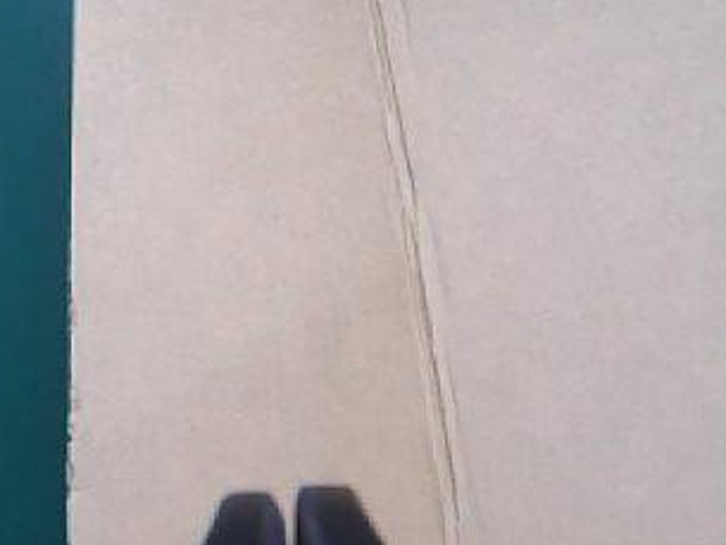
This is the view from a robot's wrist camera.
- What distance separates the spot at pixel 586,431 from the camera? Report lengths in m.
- Approx. 0.303 m
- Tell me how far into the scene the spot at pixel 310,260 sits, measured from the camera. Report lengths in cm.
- Approx. 33.0 cm
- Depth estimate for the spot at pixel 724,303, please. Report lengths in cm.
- Approx. 31.4 cm
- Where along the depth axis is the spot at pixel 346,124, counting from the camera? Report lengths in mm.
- Approx. 357 mm
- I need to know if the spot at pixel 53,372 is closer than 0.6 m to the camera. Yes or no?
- Yes
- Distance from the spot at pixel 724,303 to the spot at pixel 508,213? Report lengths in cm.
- Approx. 6.3 cm
